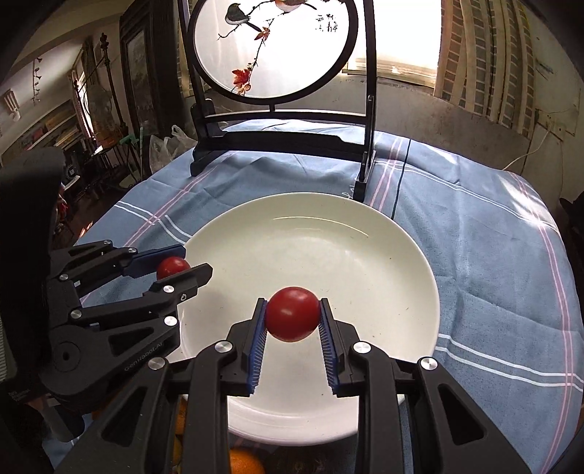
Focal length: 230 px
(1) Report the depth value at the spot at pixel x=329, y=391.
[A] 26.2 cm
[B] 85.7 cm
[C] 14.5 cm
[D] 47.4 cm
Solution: C
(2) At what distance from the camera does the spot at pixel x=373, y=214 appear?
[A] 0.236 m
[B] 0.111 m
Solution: A
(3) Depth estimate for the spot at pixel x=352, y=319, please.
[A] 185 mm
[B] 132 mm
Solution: A
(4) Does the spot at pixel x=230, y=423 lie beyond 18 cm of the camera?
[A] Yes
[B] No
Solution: B
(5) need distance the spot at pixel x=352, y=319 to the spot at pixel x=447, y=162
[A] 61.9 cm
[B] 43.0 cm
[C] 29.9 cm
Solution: B
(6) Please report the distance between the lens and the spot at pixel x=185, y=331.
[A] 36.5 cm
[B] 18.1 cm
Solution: B
